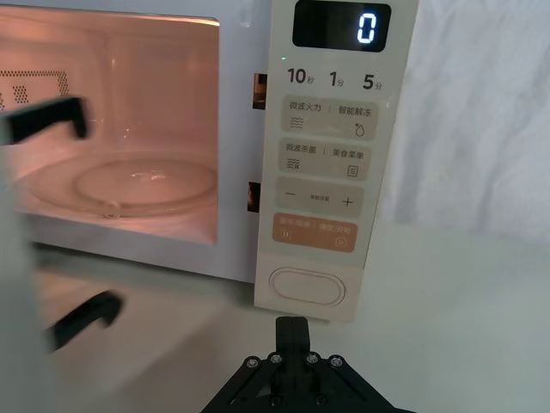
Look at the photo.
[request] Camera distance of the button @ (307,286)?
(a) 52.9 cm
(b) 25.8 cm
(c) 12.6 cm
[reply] b
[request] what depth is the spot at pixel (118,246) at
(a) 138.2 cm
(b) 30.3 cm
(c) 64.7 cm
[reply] b
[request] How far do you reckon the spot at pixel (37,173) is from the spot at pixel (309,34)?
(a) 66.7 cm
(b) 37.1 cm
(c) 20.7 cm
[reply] b
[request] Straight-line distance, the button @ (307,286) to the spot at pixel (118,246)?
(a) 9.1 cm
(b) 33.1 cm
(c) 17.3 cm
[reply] c
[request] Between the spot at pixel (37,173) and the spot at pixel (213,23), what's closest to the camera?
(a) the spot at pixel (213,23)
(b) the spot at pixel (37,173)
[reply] a
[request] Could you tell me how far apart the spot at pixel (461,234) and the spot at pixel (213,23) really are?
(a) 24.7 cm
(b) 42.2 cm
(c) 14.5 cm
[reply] b
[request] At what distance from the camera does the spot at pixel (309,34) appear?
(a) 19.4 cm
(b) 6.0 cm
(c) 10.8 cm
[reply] a
